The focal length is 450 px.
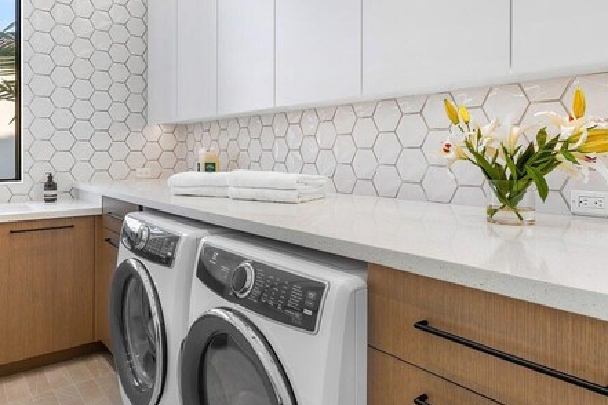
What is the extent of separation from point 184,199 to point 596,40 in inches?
56.6

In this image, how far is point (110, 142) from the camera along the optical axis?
2962 mm

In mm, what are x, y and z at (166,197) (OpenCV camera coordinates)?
(-588, -22, 1862)

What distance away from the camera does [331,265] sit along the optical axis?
1.05 meters

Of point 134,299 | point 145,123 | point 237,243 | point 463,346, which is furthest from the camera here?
point 145,123

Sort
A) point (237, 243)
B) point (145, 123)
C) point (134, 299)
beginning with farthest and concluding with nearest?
point (145, 123), point (134, 299), point (237, 243)

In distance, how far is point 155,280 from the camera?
1.47m

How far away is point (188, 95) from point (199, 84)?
0.50ft

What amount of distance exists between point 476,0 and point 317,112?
1.04 m

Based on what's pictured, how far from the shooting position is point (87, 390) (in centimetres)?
213

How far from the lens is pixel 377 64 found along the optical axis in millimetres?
1517

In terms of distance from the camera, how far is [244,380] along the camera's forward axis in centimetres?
116

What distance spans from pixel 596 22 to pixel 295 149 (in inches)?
57.6

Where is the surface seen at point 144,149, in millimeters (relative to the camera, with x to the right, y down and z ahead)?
(-1156, -384, 3122)

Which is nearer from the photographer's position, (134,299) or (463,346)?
(463,346)

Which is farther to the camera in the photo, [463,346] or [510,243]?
[510,243]

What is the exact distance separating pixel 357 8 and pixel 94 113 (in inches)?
81.4

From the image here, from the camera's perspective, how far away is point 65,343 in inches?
91.9

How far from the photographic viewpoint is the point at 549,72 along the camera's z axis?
47.9 inches

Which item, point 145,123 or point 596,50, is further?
point 145,123

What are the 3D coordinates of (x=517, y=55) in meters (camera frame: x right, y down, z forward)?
(0.56, -0.39, 1.18)

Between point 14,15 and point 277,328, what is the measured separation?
2.74m

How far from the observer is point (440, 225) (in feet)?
4.02
